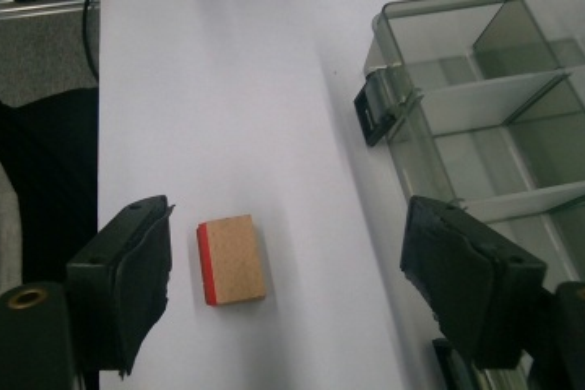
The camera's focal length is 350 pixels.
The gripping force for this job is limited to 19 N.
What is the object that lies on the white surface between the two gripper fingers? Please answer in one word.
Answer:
Block
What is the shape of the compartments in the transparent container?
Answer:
The compartments are rectangular.
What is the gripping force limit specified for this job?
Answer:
19 N
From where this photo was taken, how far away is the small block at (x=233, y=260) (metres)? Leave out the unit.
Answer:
0.147
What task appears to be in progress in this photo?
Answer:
The gripper appears to be positioned to pick up an object from the white surface.
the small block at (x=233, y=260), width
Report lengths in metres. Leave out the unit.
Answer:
0.027
